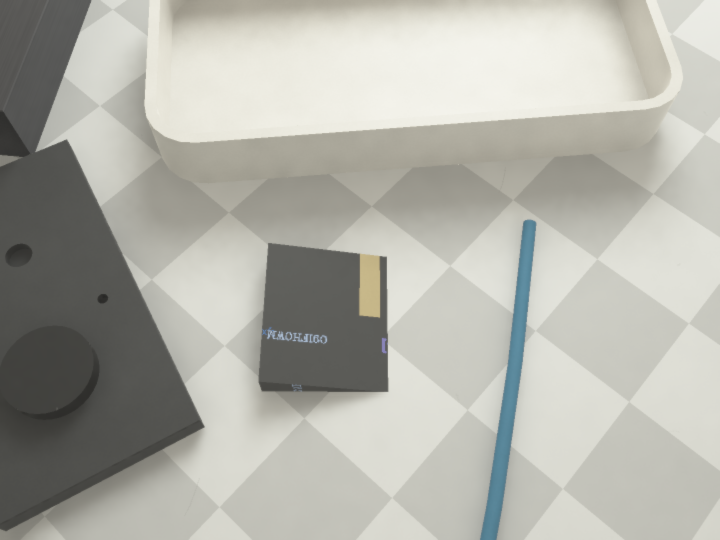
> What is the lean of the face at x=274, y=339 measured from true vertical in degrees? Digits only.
77
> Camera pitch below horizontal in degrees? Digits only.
62
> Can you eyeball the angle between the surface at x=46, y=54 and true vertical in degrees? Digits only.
0
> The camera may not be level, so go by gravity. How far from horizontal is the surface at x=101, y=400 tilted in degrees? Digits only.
0
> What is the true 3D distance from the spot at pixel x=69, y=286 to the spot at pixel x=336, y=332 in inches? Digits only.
4.5
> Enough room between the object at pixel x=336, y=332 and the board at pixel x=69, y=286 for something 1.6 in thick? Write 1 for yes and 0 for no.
0
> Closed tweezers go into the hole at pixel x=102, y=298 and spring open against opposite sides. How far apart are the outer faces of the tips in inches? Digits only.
0.2
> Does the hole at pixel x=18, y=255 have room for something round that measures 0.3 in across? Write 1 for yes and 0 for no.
1
